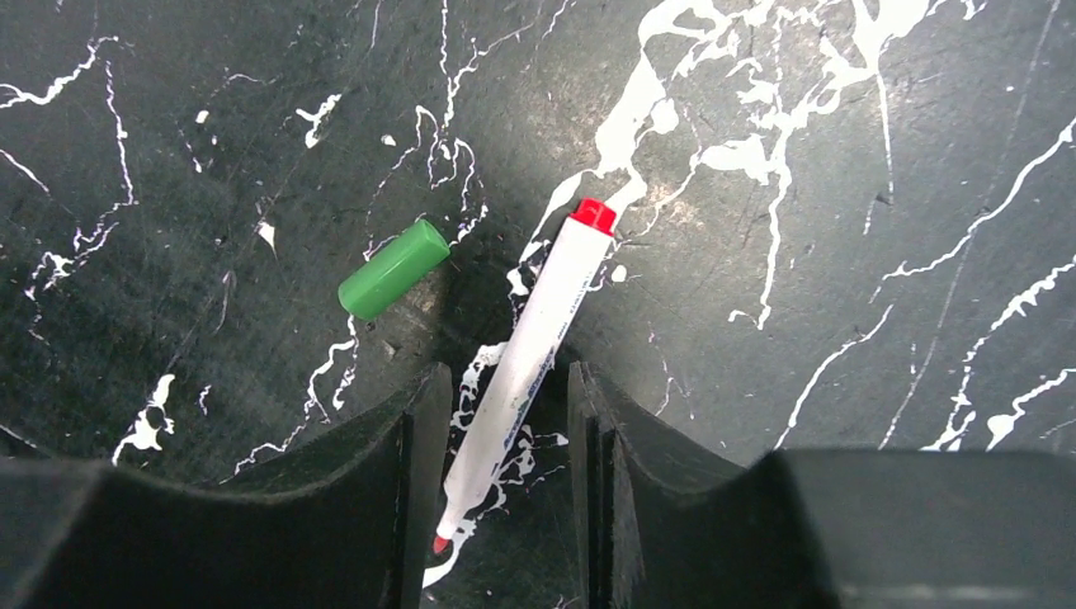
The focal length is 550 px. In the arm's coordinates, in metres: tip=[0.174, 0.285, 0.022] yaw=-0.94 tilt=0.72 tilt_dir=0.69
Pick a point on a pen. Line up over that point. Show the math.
Pen: at (580, 246)
Going straight down, the gripper lands at: (508, 373)
Offset right in the picture ≈ 0.019 m
Offset up in the picture ≈ 0.034 m
Picture right, in the arm's axes = (cos(yaw), sin(yaw)) = (cos(-0.94), sin(-0.94)) = (0.590, -0.808)
Picture up, in the arm's axes = (-sin(yaw), cos(yaw)) = (0.808, 0.590)
Move = offset right · picture right + offset up · picture up = 0.019 · (0.590, -0.808) + 0.034 · (0.808, 0.590) = (0.039, 0.005) m
Target = tip + move = (0.174, 0.285) + (0.039, 0.005) = (0.213, 0.290) m
Length of the move = √(0.039² + 0.005²) = 0.039 m
Lined up before the move (within 0.02 m)? 0.039 ≥ 0.02, so no
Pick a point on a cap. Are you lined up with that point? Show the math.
Cap: at (382, 279)
Going straight down, the gripper lands at: (508, 373)
Offset right in the picture ≈ -0.033 m
Offset up in the picture ≈ 0.026 m
Picture right, in the arm's axes = (cos(yaw), sin(yaw)) = (cos(-0.94), sin(-0.94)) = (0.590, -0.808)
Picture up, in the arm's axes = (-sin(yaw), cos(yaw)) = (0.808, 0.590)
Move = offset right · picture right + offset up · picture up = -0.033 · (0.590, -0.808) + 0.026 · (0.808, 0.590) = (0.002, 0.042) m
Target = tip + move = (0.174, 0.285) + (0.002, 0.042) = (0.176, 0.327) m
Length of the move = √(0.002² + 0.042²) = 0.042 m
Lined up (within 0.02 m)? 0.042 ≥ 0.02, so no
